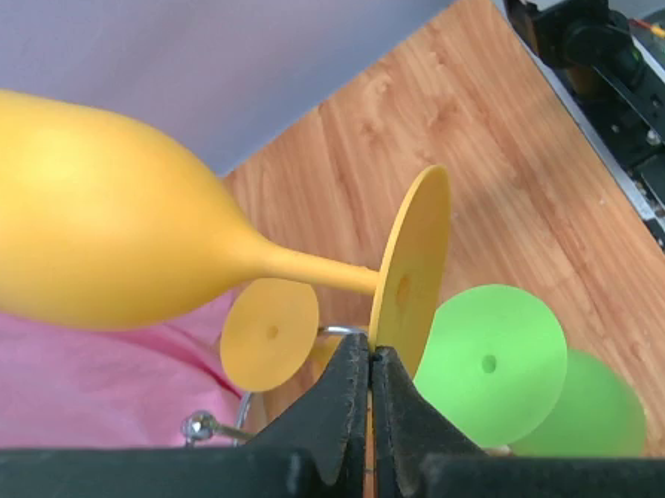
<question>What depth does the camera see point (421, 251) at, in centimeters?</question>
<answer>roughly 17.2 centimeters</answer>
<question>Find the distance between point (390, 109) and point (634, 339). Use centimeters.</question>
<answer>roughly 41.3 centimeters</answer>
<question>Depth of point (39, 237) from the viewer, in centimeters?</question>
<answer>roughly 17.4 centimeters</answer>
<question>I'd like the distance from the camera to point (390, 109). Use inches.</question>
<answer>roughly 28.7 inches</answer>
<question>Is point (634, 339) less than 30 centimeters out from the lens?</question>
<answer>no</answer>
